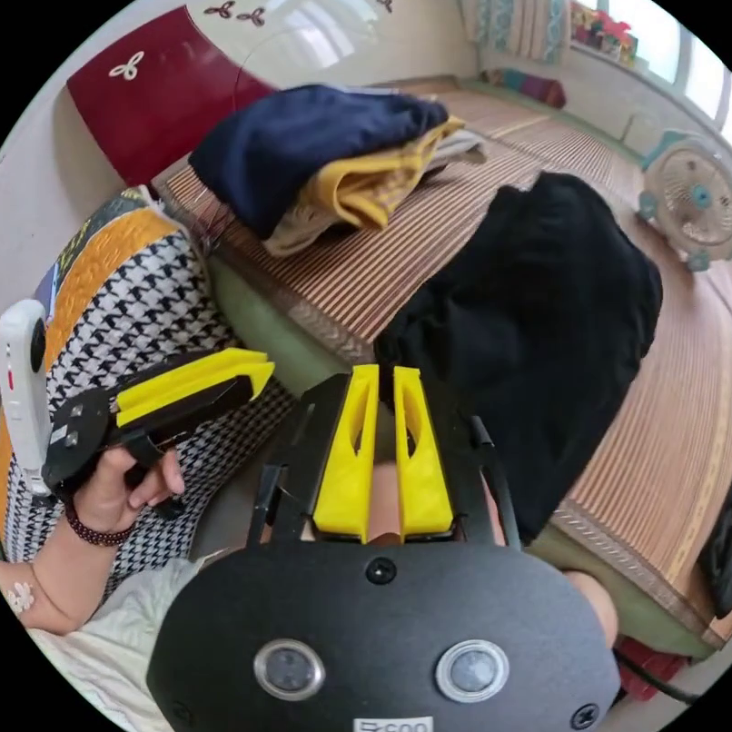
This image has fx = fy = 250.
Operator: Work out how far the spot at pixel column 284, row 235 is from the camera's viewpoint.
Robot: Approximately 33.2 centimetres.
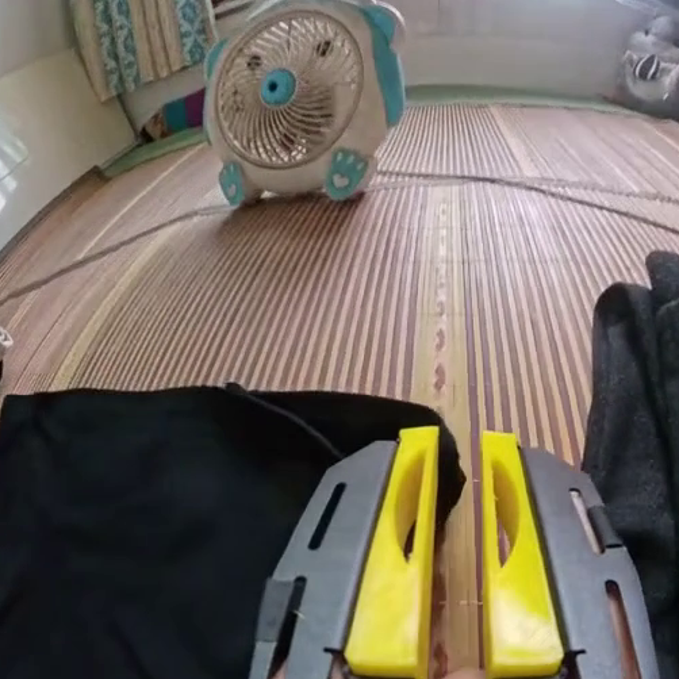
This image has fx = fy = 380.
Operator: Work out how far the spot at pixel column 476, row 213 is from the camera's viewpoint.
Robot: Approximately 46.6 centimetres.
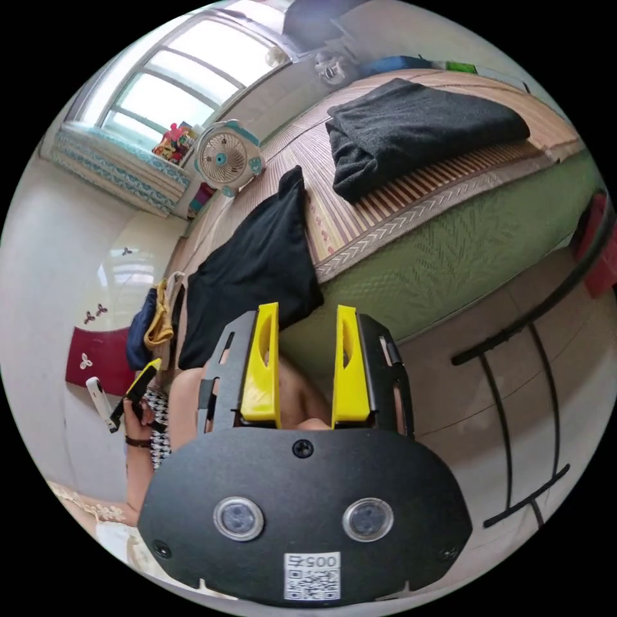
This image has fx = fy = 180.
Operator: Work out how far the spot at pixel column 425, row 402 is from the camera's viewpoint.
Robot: Approximately 51.9 centimetres.
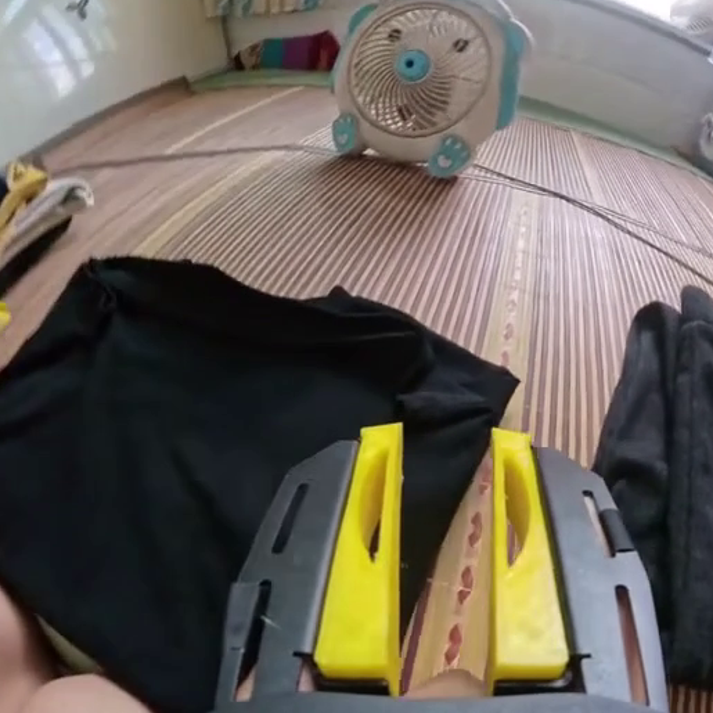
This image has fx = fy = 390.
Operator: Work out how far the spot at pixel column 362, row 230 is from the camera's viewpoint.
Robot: Approximately 49.8 centimetres.
